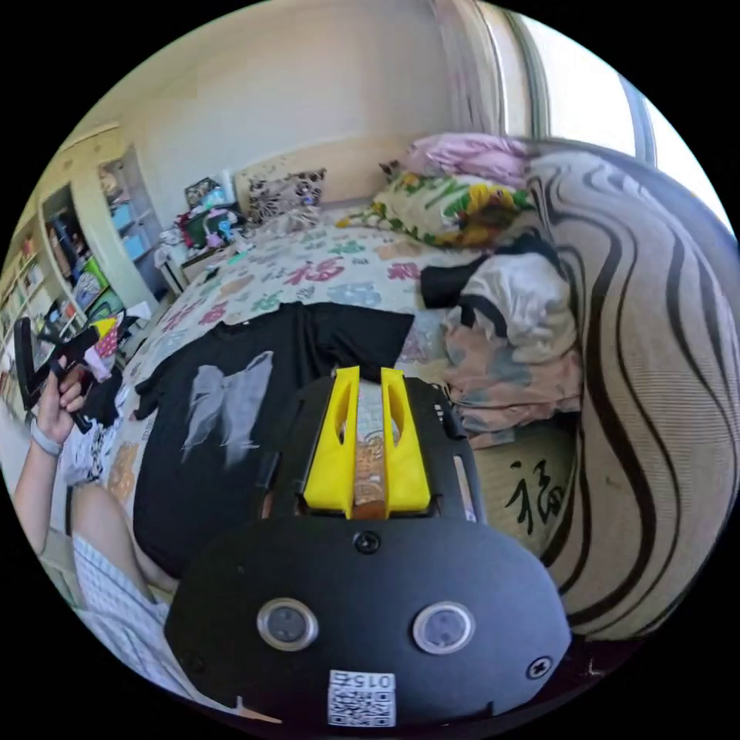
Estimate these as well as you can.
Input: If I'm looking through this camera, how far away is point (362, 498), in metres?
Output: 0.25 m
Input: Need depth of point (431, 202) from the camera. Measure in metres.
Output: 0.63 m
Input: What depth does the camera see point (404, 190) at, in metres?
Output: 0.82 m
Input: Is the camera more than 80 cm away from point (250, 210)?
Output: yes
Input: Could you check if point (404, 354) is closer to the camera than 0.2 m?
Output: no
